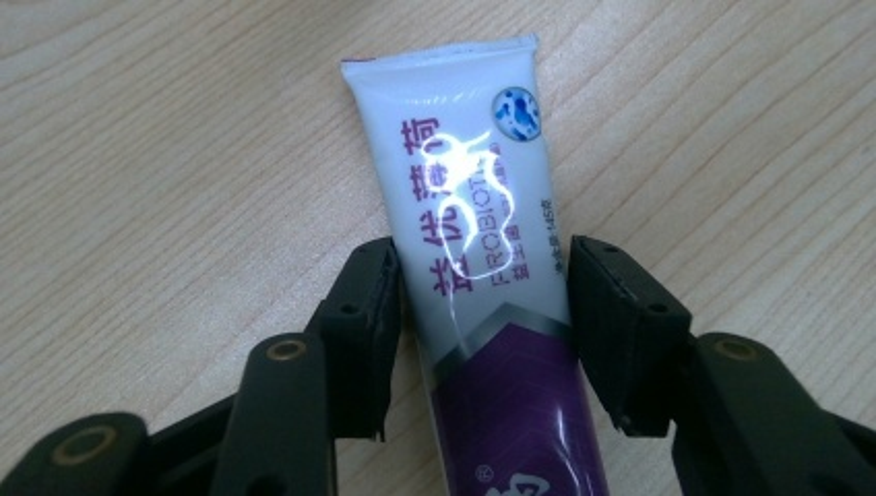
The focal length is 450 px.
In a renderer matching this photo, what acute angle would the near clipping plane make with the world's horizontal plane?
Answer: Roughly 1 degree.
